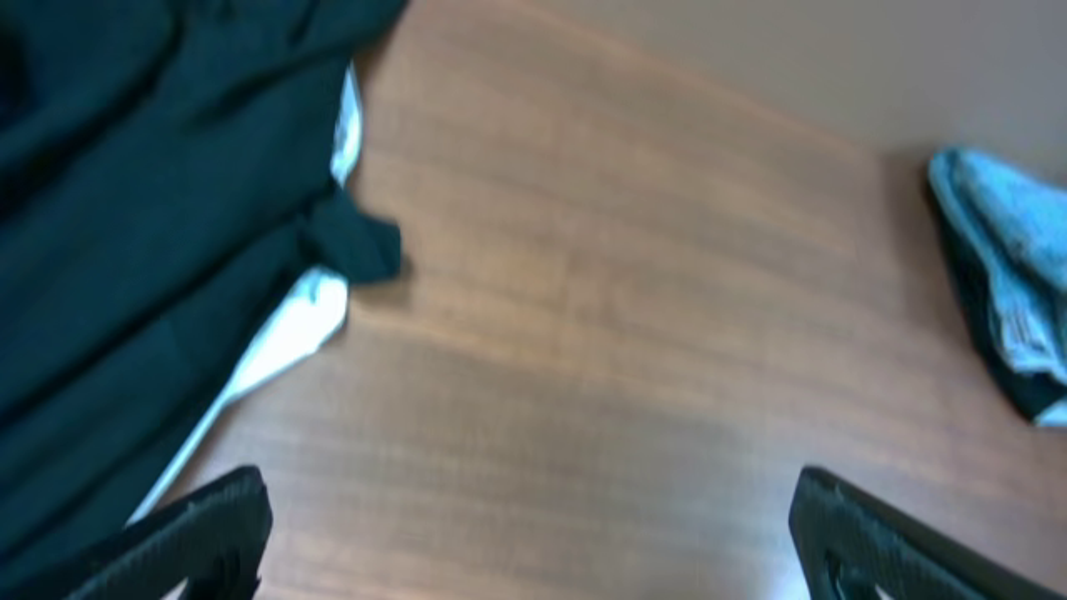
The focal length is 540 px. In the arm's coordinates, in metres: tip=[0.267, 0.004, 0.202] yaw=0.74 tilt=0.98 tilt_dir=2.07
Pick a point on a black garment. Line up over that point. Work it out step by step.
Black garment: at (175, 207)
Spot straight below the gripper: (392, 552)
Error right in the picture ≈ -0.134 m
Error up in the picture ≈ 0.155 m
Picture right, in the arm's axes = (cos(yaw), sin(yaw)) = (cos(0.74), sin(0.74)) = (0.738, 0.674)
Picture up, in the arm's axes = (-sin(yaw), cos(yaw)) = (-0.674, 0.738)
Move = error right * picture right + error up * picture up = -0.134 * (0.738, 0.674) + 0.155 * (-0.674, 0.738) = (-0.203, 0.024) m
Goal = tip + move = (0.267, 0.004) + (-0.203, 0.024) = (0.064, 0.028) m
Distance to move = sqrt((-0.203)^2 + 0.024^2) = 0.204 m
Lined up already (within 0.02 m)? 0.204 >= 0.02, so no
